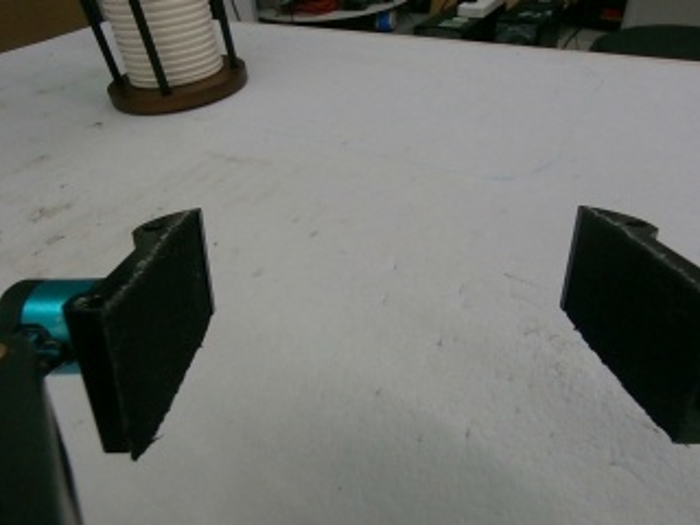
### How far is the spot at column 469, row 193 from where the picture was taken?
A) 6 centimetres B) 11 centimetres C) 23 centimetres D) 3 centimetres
C

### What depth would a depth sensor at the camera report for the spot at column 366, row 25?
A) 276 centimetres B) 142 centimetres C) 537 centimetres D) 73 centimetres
A

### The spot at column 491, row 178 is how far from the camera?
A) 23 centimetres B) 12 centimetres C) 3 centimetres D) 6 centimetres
A

